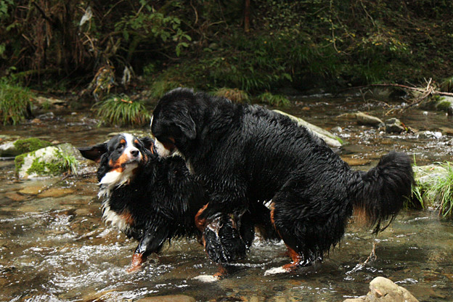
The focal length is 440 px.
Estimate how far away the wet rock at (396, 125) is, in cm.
855.5
